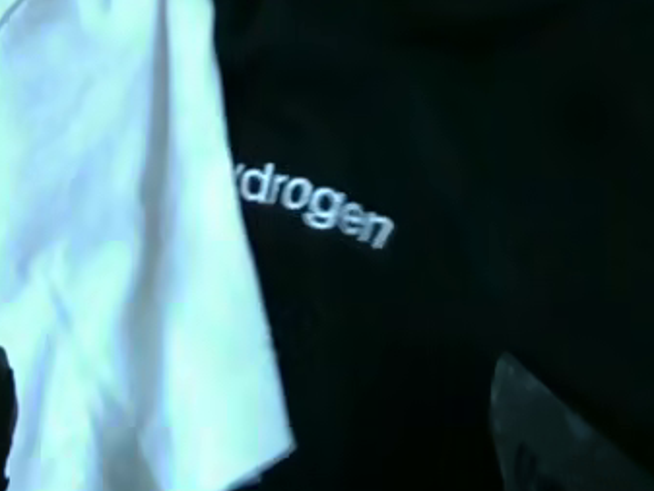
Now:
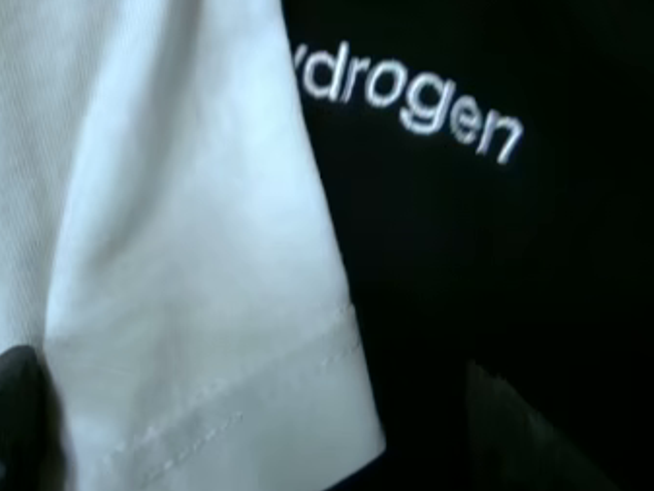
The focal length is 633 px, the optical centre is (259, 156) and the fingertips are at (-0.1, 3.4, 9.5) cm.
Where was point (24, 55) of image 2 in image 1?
[48, 178]
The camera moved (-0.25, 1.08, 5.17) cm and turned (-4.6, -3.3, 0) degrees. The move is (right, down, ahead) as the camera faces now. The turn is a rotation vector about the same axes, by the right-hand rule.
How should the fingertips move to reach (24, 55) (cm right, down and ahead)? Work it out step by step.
Same point in image 1: (48, 178)
Lens distortion: small
With the camera's turn undone = (48, 178) rotated by (4.6, 3.3, 0) degrees = (88, 127)
Shift in y = 127 − 55 = 72 px
Pixels from centre = 127 − 156 = -29 px
Depth = (focal length × move down − pixels from centre × move ahead) / shift = (633 × 1.08 − (-29) × 5.17) / 72 = (683.64 − (-149.93)) / 72 = 833.57 / 72 = 11.6 cm
Right of the camera = (x − centre x) × depth / focal length = (24 − 259) × 11.6 / 633 = -4.3 cm
Down from the camera = (y − centre y) × depth / focal length = (55 − 156) × 11.6 / 633 = -1.9 cm
From the fingertips = (right, down, depth) − fingertips = (-4.3, -1.9, 11.6) − (-0.1, 3.4, 9.5) = (-4.2, -5.3, 2.1) cm
Between the fingers? no
